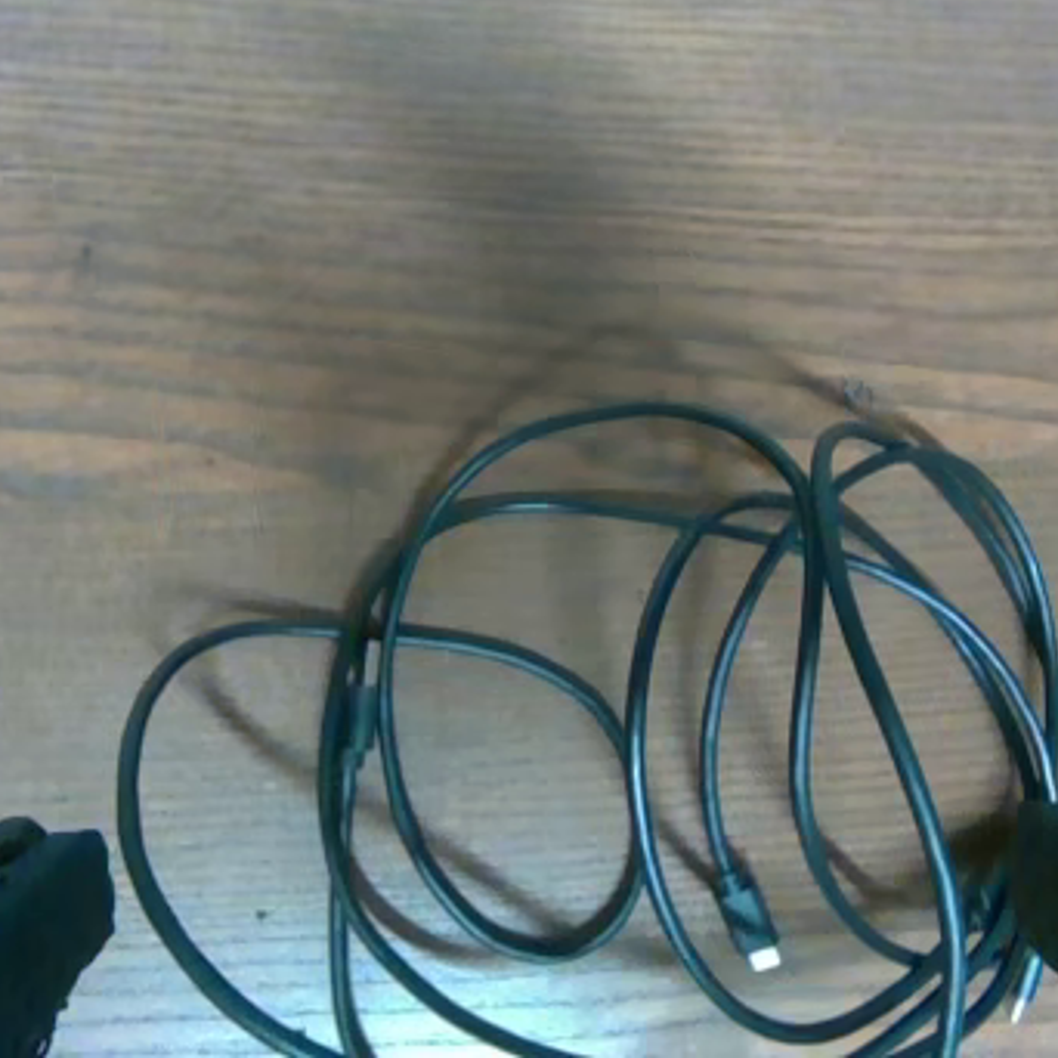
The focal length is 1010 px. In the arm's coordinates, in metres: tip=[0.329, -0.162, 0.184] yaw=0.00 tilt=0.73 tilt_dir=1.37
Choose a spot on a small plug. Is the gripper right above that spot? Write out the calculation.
Small plug: at (744, 904)
Spot straight below the gripper: (424, 797)
Gap right in the picture ≈ 0.089 m
Gap up in the picture ≈ -0.028 m
Picture right, in the arm's axes = (cos(yaw), sin(yaw)) = (cos(0.00), sin(0.00)) = (1.000, 0.000)
Picture up, in the arm's axes = (-sin(yaw), cos(yaw)) = (0.000, 1.000)
Move = gap right * picture right + gap up * picture up = 0.089 * (1.000, 0.000) + (-0.028) * (0.000, 1.000) = (0.089, -0.028) m
New position = tip + move = (0.329, -0.162) + (0.089, -0.028) = (0.418, -0.190) m
Distance to move = sqrt(0.089^2 + (-0.028)^2) = 0.093 m
Lined up (within 0.02 m)? 0.093 >= 0.02, so no
